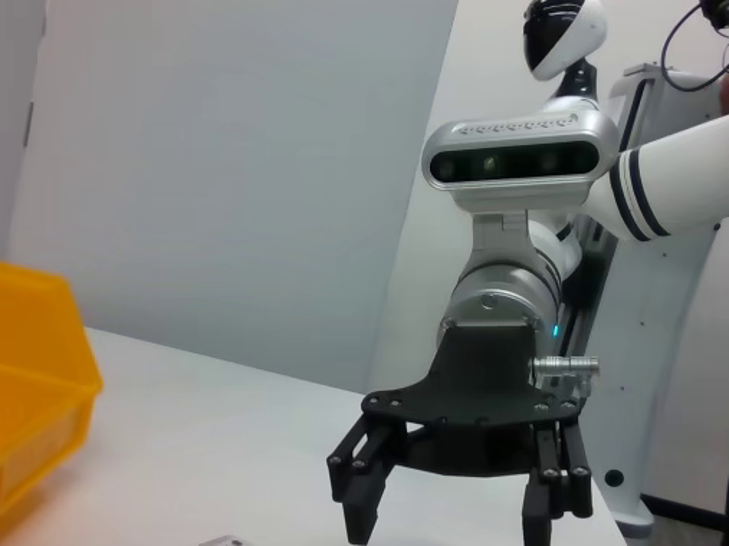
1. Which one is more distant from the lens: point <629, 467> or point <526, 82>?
Point <526, 82>
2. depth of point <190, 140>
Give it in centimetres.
89.6 centimeters
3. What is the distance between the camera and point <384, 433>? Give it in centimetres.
40.8 centimeters
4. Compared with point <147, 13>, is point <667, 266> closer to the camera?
No
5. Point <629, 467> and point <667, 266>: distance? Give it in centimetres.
50.0 centimeters
